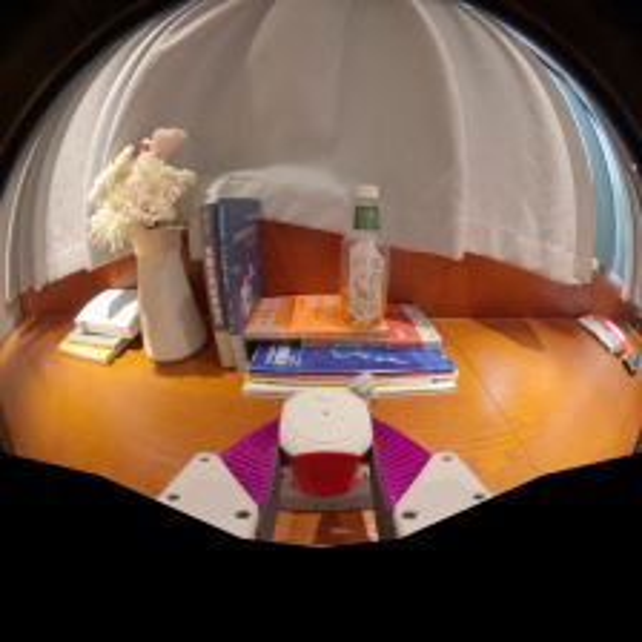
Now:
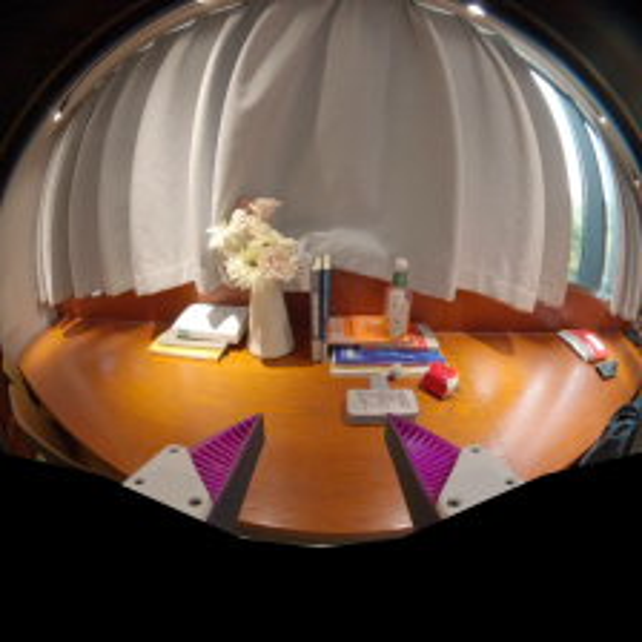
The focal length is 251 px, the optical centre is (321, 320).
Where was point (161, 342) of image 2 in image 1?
[69, 339]
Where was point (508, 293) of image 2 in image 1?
[538, 256]
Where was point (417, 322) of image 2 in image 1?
[401, 303]
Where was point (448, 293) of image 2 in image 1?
[454, 245]
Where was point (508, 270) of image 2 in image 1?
[534, 223]
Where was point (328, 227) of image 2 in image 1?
[258, 164]
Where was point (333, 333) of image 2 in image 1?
[258, 322]
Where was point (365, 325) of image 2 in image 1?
[314, 307]
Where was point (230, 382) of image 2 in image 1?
[107, 396]
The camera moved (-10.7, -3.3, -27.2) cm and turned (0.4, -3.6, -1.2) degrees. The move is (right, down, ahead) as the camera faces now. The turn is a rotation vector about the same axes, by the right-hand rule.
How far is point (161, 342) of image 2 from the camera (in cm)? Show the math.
Same point in image 1: (69, 339)
Lens distortion: too large to triangulate
Estimated depth ≈ 67.8 cm
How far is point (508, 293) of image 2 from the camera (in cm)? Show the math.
Same point in image 1: (538, 256)
Lens distortion: too large to triangulate
Estimated depth ≈ 57.0 cm
